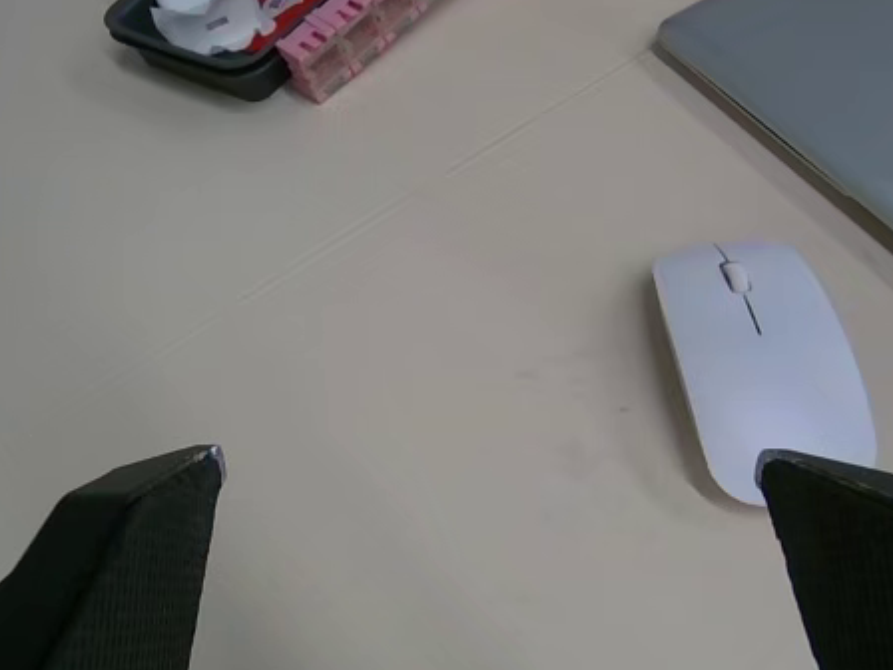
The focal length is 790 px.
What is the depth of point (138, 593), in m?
0.073
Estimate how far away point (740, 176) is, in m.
0.332
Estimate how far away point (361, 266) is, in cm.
34.7
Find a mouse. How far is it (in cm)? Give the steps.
Location: (768, 371)
Edges: (683, 390), (848, 340)
Size in the image = sqrt((848 - 683)**2 + (390 - 340)**2) = 172 px
Real size ~ 5.7 cm
Depth = focal length * real size / size in the image = 790 * 5.7 / 172 = 26.2 cm
